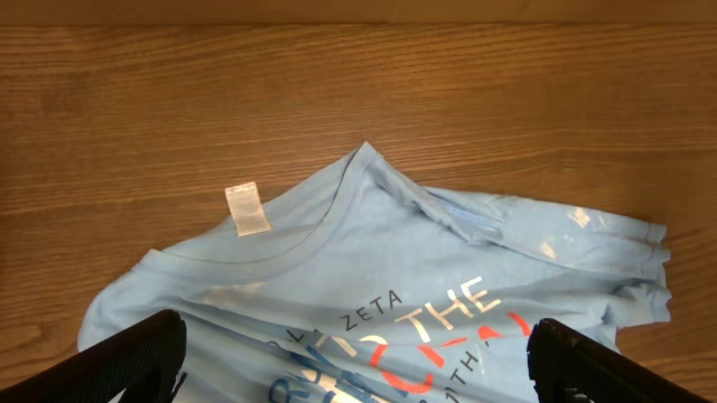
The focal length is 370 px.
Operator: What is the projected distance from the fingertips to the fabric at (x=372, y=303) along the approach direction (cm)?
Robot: 18 centimetres.
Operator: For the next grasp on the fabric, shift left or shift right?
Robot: Right.
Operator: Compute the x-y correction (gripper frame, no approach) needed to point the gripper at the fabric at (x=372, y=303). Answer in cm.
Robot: Right by 1 centimetre and down by 15 centimetres.
